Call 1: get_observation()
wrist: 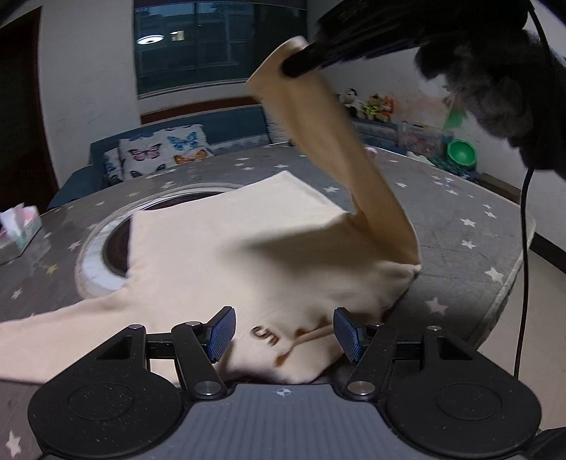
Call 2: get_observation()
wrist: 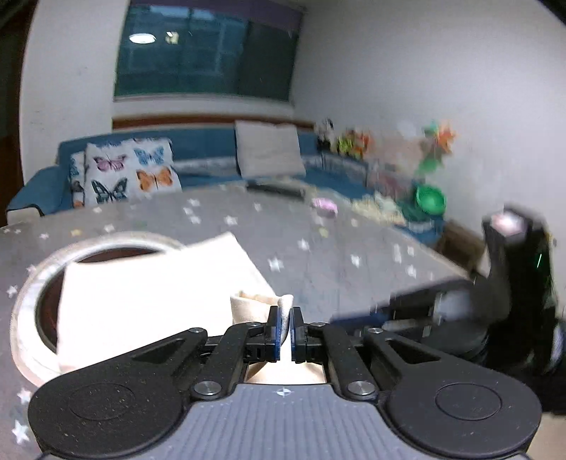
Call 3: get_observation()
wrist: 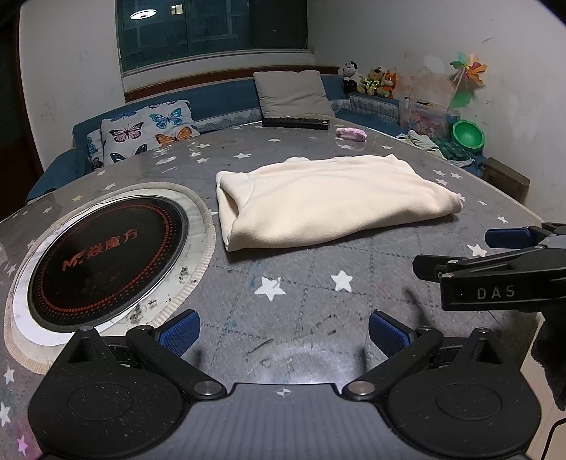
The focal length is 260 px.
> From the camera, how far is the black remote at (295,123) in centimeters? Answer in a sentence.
From the viewpoint of this photo, the black remote at (295,123) is 57.1 cm away.
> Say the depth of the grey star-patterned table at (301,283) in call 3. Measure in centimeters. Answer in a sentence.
The distance from the camera to the grey star-patterned table at (301,283) in call 3 is 21.3 cm.
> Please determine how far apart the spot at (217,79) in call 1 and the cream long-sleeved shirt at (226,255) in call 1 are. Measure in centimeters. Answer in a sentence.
A straight line from the spot at (217,79) in call 1 to the cream long-sleeved shirt at (226,255) in call 1 would be 274.9 cm long.
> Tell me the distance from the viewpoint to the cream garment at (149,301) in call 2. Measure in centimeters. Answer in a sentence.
Judging by eye, the cream garment at (149,301) in call 2 is 28.9 cm from the camera.
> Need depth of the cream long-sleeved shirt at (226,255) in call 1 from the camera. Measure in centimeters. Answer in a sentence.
The camera sees the cream long-sleeved shirt at (226,255) in call 1 at a depth of 28.4 cm.
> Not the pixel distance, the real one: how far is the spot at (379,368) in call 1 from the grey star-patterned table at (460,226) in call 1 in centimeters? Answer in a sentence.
The distance from the spot at (379,368) in call 1 to the grey star-patterned table at (460,226) in call 1 is 34.9 cm.
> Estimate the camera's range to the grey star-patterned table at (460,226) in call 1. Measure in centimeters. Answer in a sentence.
The camera sees the grey star-patterned table at (460,226) in call 1 at a depth of 32.4 cm.
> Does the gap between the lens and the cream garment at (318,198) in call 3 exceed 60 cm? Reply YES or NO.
NO
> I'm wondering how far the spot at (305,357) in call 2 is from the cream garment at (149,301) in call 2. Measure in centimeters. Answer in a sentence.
In the real scene, the cream garment at (149,301) in call 2 and the spot at (305,357) in call 2 are separated by 25.8 cm, point to point.
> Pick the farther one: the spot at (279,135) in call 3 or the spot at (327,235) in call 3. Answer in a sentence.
Depth comparison of the spot at (279,135) in call 3 and the spot at (327,235) in call 3: the farther is the spot at (279,135) in call 3.
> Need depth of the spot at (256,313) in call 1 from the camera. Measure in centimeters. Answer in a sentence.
The photo places the spot at (256,313) in call 1 at a depth of 20.0 cm.
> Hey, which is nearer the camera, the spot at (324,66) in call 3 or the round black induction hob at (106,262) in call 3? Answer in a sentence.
Of the spot at (324,66) in call 3 and the round black induction hob at (106,262) in call 3, the camera is closer to the round black induction hob at (106,262) in call 3.
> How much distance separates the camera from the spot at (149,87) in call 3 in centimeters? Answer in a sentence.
The camera is separated from the spot at (149,87) in call 3 by 156.9 cm.
